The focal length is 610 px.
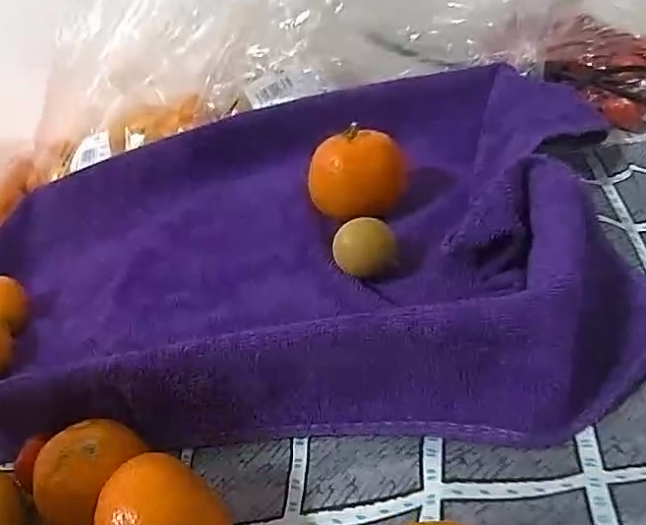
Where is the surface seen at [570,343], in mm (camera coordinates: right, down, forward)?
(64, 20, 147)

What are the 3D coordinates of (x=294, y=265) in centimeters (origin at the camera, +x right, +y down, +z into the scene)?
(-1.2, 0.1, 25.4)

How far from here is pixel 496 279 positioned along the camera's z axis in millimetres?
197

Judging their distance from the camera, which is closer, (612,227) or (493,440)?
(493,440)

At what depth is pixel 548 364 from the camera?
0.147 metres

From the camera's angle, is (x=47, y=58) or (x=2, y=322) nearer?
(x=2, y=322)

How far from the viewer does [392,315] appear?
159 mm

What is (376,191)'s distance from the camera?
0.254 m

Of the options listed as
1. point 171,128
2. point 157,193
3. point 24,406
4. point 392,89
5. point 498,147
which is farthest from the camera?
point 171,128

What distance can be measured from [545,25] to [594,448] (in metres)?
0.259

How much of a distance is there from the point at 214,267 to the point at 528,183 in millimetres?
144

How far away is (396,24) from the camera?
330 millimetres

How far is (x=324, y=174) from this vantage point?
0.851ft

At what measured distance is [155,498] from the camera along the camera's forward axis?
0.460ft

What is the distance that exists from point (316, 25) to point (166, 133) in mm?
132

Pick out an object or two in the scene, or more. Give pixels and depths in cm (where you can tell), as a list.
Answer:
- mandarin (357, 173): 25.3 cm
- purple towel (247, 320)
- small yellowish fruit (365, 247): 22.2 cm

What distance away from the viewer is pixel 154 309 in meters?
0.268

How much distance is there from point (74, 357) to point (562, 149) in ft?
0.758
